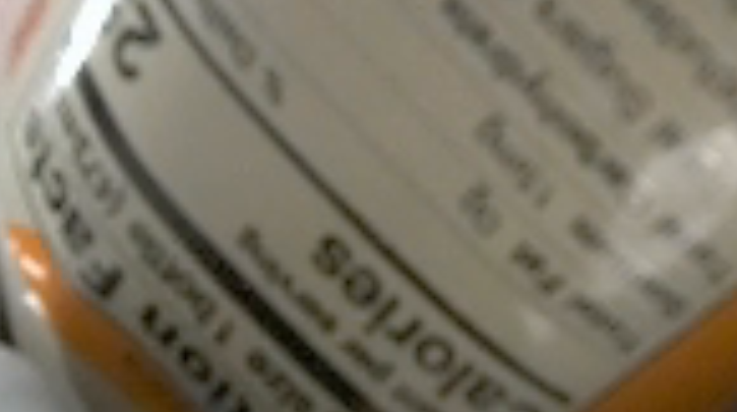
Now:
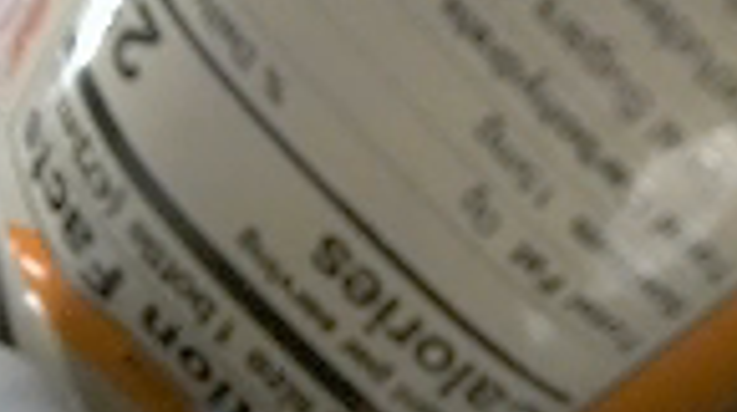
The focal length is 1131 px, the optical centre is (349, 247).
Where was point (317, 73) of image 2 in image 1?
moved
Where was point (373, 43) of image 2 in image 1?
moved
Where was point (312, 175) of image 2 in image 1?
moved
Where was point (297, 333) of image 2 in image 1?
on the gripper
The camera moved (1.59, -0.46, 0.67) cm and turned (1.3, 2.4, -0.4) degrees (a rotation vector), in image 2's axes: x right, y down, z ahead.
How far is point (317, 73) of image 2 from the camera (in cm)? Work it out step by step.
Match in image 1: it moved, so can't triangulate
Estimated depth ≈ 6.4 cm
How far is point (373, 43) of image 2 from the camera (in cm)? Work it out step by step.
Match in image 1: it moved, so can't triangulate
Estimated depth ≈ 6.2 cm
